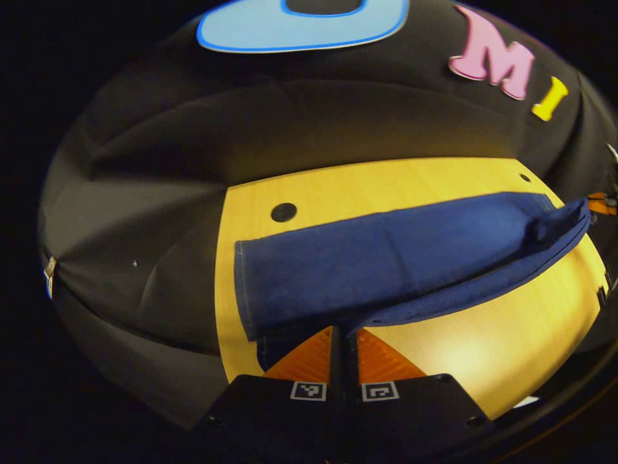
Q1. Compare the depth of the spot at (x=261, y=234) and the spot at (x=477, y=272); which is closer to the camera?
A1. the spot at (x=477, y=272)

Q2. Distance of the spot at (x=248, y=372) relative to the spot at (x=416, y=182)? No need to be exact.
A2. 49 cm

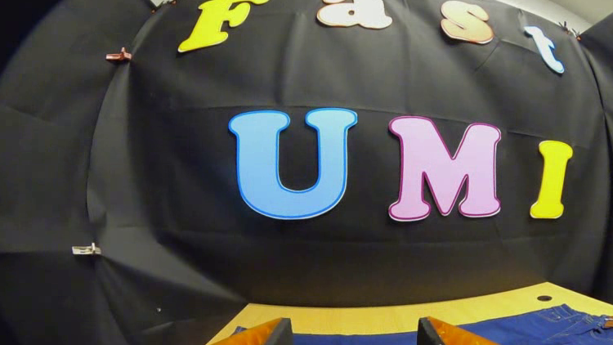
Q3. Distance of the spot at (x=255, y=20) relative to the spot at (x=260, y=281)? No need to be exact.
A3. 89 cm

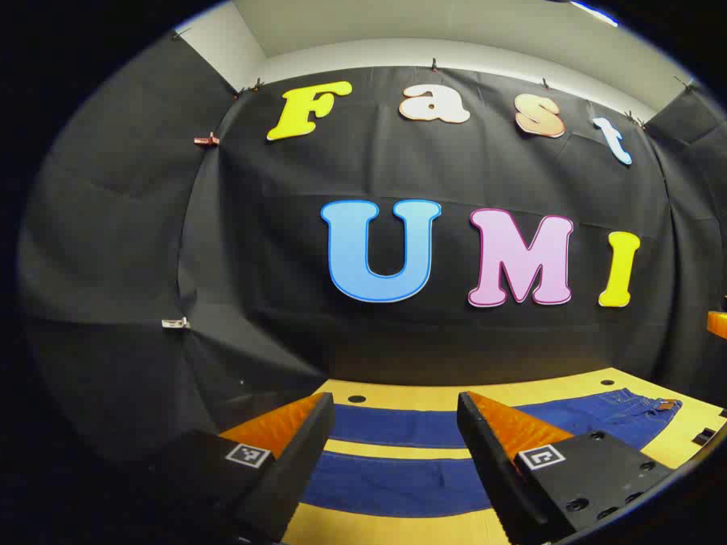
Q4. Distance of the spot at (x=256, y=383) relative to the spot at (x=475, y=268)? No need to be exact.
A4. 82 cm

